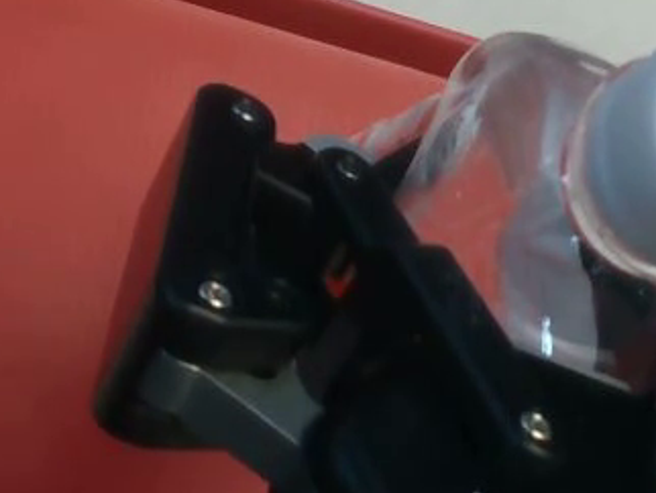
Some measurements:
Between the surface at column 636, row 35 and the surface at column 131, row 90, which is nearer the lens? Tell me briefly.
The surface at column 131, row 90, I think.
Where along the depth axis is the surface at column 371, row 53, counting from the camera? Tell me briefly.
Its depth is about 402mm.
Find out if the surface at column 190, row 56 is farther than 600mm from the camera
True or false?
False
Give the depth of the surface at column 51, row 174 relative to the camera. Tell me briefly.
Estimated at 362mm.
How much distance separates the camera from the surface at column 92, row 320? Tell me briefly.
Its depth is about 358mm.
